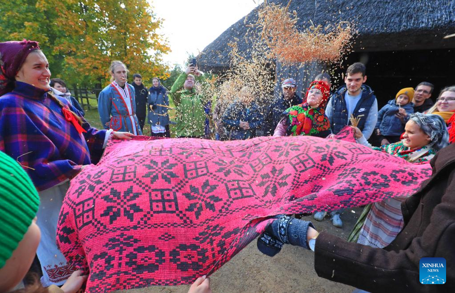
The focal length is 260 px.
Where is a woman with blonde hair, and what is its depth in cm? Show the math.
Location: (119, 102)
Endpoints: (114, 61), (122, 130)
Span in pixels = √((122 − 114)² + (130 − 61)²) = 69 px
Physical span ≈ 91.5 cm
Depth = focal length × physical span ÷ span in pixels = 260 × 91.5 ÷ 69 = 344.8 cm
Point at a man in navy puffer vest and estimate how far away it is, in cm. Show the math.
Location: (355, 107)
Endpoints: (333, 225), (361, 63)
Span in pixels = √((361 − 333)² + (225 − 63)²) = 164 px
Physical span ≈ 179.9 cm
Depth = focal length × physical span ÷ span in pixels = 260 × 179.9 ÷ 164 = 285.2 cm
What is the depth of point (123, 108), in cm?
346.1
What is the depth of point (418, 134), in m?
1.89
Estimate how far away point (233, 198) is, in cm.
147.2
